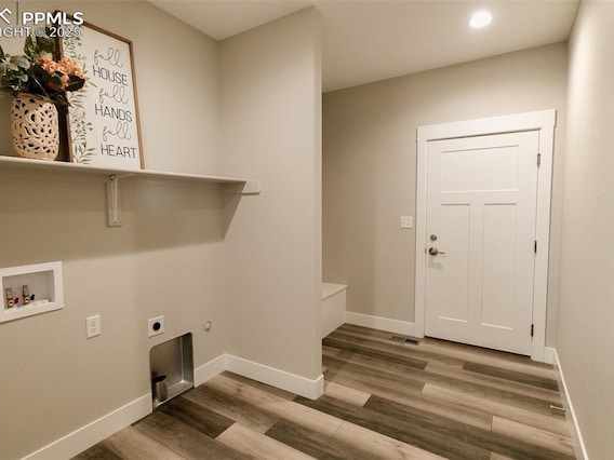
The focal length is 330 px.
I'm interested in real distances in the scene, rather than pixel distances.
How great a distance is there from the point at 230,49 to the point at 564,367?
334 centimetres

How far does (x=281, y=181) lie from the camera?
2.33m

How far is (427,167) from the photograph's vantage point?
3.21 meters

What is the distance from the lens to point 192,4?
6.80 ft

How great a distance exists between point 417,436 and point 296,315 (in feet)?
3.30

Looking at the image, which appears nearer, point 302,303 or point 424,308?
point 302,303

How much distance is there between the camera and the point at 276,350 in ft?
7.97

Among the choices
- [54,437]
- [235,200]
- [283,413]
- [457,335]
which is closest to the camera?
[54,437]

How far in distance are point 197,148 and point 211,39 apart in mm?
888

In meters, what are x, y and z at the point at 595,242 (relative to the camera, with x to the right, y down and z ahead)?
(1.33, 0.06, 1.56)

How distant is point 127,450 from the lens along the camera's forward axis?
1.74 metres

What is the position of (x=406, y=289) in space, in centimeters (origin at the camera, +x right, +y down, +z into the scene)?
(101, 61, 338)

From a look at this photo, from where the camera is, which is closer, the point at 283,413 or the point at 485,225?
the point at 283,413

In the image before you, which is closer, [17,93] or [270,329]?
[17,93]

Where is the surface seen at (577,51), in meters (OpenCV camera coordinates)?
(1.74, -1.15, 2.18)

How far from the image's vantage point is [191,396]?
7.43 feet

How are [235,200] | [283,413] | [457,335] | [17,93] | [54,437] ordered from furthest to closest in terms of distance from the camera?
1. [457,335]
2. [235,200]
3. [283,413]
4. [54,437]
5. [17,93]

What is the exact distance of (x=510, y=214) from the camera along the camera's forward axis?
291 centimetres

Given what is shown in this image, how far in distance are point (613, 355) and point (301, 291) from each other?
5.13 ft

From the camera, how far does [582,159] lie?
1.98 m

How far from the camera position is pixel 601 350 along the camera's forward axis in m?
1.39

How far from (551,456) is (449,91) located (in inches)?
110

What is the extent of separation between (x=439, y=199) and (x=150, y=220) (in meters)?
2.55
